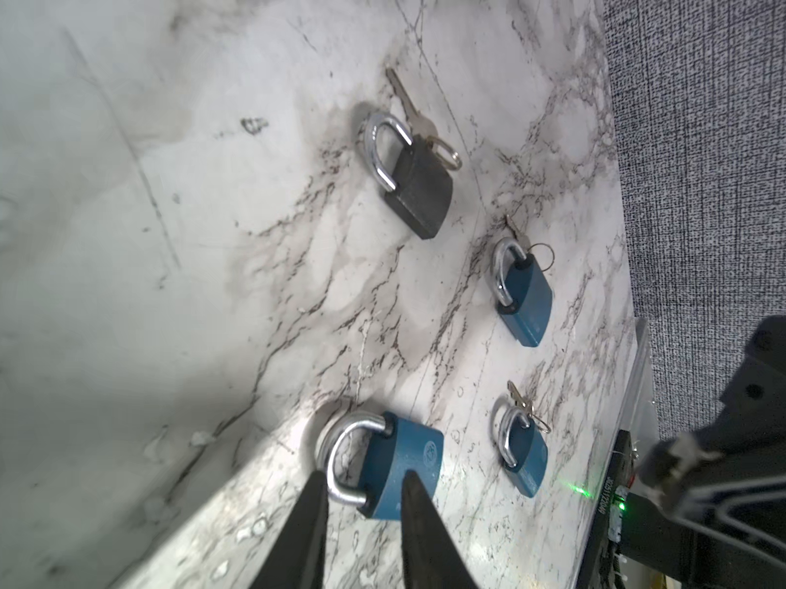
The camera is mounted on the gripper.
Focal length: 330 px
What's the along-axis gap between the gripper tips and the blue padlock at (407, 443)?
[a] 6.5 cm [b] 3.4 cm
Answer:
b
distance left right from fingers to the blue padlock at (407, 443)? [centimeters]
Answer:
2.0 cm to the right
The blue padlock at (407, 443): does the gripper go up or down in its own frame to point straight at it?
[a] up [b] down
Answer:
b
